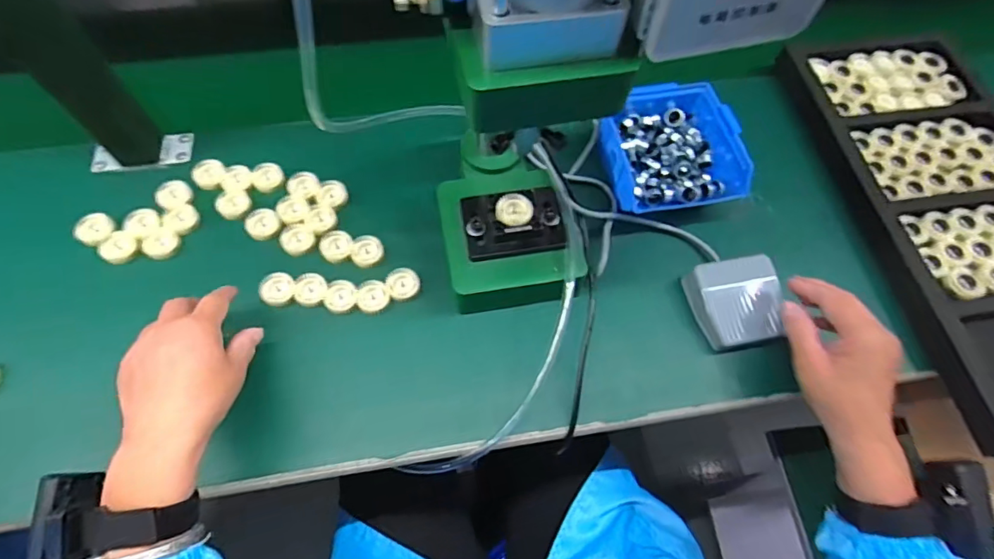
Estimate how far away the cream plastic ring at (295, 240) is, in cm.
50.6
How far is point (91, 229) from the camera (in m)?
0.497
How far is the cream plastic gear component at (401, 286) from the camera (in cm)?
48.7
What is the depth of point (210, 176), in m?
0.535
